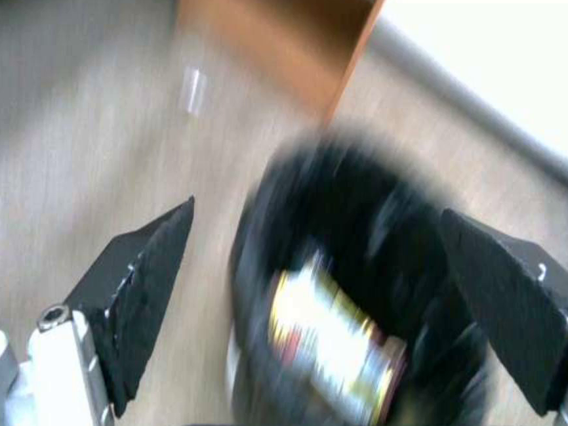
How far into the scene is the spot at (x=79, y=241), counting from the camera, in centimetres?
47.3 cm
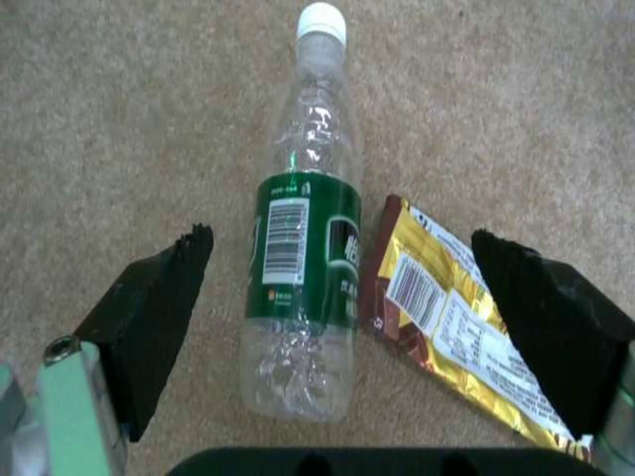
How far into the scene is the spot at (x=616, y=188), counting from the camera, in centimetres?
27.3 cm
